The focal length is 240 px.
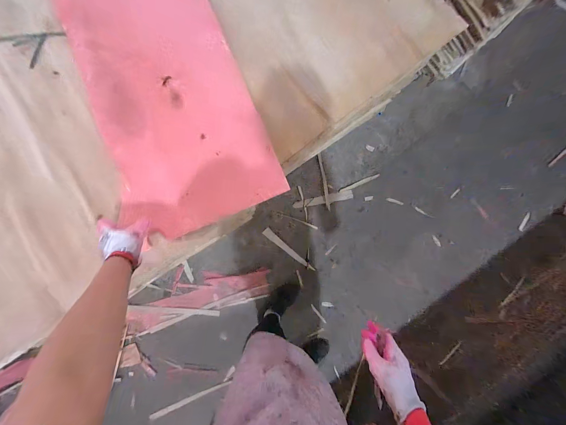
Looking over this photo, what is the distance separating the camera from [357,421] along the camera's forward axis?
3.832 ft

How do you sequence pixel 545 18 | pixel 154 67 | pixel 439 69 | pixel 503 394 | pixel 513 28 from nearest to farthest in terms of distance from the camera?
pixel 154 67
pixel 503 394
pixel 439 69
pixel 545 18
pixel 513 28

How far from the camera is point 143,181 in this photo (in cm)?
68.4

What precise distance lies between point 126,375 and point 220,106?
1.441 m

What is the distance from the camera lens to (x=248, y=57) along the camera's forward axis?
2.481 feet

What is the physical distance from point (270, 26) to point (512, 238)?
159.2 centimetres

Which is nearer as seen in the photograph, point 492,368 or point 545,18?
point 492,368

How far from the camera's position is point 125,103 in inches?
27.48

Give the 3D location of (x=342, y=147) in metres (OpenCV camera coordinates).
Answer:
(0.336, -0.365, 1.356)

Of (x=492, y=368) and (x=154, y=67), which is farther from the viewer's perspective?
(x=492, y=368)

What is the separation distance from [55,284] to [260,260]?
834mm

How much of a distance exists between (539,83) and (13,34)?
7.798ft

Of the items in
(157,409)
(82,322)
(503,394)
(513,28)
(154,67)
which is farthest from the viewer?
(513,28)

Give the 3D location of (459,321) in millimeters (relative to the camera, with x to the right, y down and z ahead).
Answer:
(925, 570, 1258)

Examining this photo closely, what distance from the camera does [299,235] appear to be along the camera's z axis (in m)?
1.344

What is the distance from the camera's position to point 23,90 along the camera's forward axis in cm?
68.6

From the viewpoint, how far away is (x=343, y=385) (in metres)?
1.237

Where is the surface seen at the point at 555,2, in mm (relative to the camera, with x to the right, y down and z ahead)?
(1579, -1217, 1394)

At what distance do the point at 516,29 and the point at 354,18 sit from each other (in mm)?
1587

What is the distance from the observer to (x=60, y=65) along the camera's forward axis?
684 mm

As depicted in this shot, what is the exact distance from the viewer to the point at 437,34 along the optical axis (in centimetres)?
76.7

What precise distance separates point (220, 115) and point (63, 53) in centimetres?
46.1
